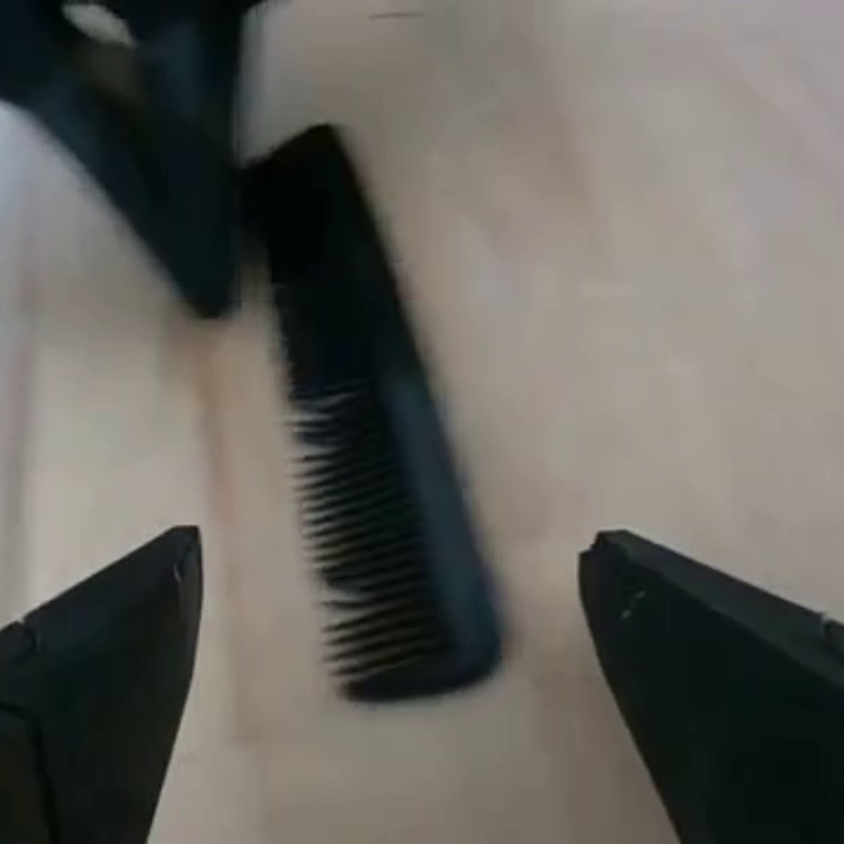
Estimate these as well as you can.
I need the width of the black comb near (413, 631). I need it in m.
To grasp the black comb near (413, 631), the gripper must open about 0.027 m.
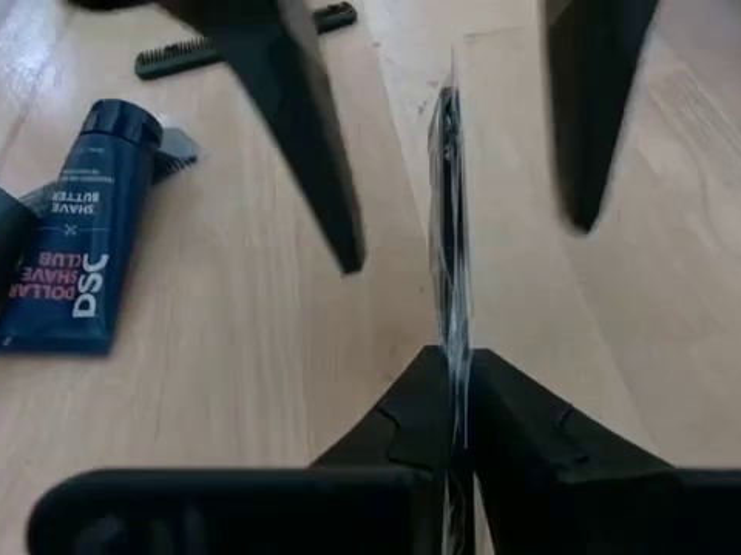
I need the width of the dark blue shave-butter tube near (56, 318). I need it in m.
To grasp the dark blue shave-butter tube near (56, 318), the gripper must open about 0.036 m.
